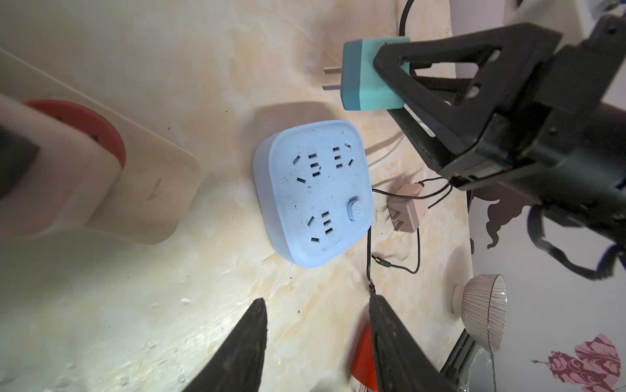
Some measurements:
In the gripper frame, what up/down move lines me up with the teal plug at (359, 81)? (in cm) 8.2 up
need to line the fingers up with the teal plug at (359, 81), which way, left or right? right
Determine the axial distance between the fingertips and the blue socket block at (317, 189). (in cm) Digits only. 8.1
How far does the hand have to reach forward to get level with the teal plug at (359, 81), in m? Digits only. 0.103
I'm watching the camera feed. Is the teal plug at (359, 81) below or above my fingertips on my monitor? above
